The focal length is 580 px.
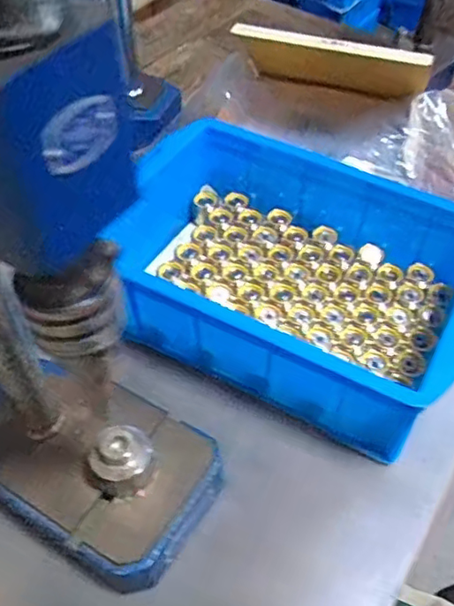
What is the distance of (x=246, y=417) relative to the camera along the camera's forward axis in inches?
20.84

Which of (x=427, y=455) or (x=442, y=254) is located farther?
(x=442, y=254)

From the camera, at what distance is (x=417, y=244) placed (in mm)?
590

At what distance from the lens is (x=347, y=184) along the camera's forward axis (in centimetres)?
58.6

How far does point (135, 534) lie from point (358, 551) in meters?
0.18

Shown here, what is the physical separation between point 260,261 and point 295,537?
0.28m

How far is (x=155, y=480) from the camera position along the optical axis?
0.44 metres

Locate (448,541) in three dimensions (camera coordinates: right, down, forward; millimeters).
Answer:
(412, 445, 1047)

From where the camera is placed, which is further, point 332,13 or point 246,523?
point 332,13

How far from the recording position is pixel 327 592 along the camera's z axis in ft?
1.46

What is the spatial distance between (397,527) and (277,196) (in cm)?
36.8

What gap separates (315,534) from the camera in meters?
0.48

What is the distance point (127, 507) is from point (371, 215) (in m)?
0.37

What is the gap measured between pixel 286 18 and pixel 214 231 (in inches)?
24.66

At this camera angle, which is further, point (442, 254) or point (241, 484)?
point (442, 254)

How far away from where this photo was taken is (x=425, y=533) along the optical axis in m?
0.48

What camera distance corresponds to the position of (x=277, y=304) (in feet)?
1.89

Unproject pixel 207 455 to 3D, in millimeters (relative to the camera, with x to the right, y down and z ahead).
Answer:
(-15, 119, 453)

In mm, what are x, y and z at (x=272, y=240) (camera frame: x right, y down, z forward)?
(49, -66, 627)

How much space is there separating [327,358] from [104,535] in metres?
0.21

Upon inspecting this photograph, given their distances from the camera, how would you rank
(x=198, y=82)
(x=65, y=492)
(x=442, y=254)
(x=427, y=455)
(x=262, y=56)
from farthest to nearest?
(x=198, y=82), (x=262, y=56), (x=442, y=254), (x=427, y=455), (x=65, y=492)

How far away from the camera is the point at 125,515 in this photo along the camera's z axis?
0.43 metres

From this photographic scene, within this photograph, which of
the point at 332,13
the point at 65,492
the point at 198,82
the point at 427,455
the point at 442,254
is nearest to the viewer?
the point at 65,492
